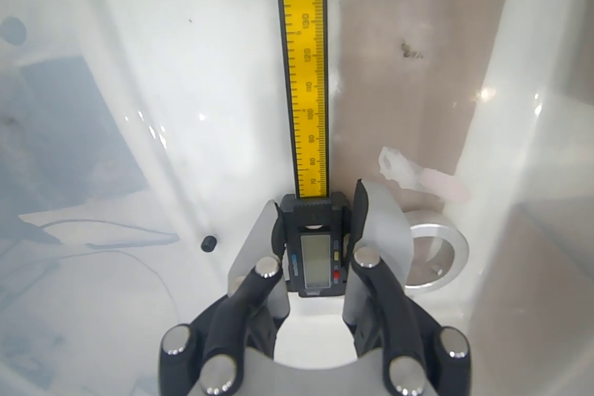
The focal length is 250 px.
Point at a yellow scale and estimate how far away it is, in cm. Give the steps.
Pixel: (302, 72)
Edge pixels: (286, 70), (325, 68)
Size in the image = √((325 - 286)² + (70 - 68)²) = 39 px
Actual size ≈ 1.4 cm
Depth = focal length · actual size / size in the image = 250 · 1.4 / 39 = 9.0 cm
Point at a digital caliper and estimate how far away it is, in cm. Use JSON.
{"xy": [314, 254], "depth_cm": 12.0}
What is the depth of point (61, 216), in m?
0.14
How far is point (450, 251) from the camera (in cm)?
13.6
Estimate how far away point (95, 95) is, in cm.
10.2
